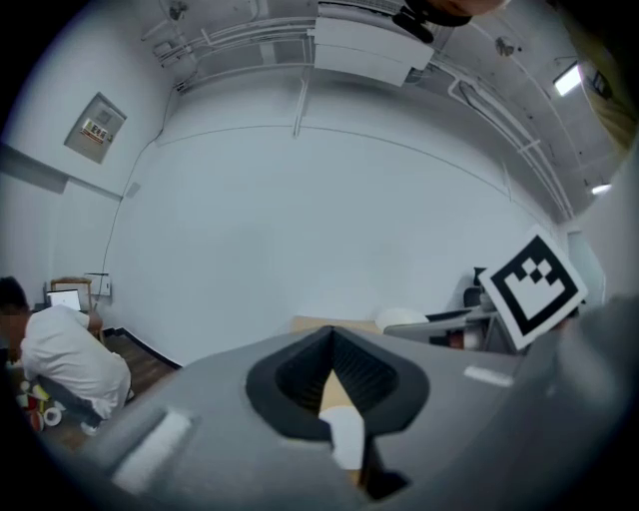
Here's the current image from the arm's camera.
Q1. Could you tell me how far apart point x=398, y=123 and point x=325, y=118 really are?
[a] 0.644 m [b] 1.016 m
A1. a

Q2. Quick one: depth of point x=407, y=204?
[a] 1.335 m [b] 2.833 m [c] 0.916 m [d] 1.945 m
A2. c

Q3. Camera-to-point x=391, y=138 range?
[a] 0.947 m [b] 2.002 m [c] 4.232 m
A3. a

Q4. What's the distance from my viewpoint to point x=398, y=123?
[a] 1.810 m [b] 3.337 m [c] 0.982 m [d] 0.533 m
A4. c

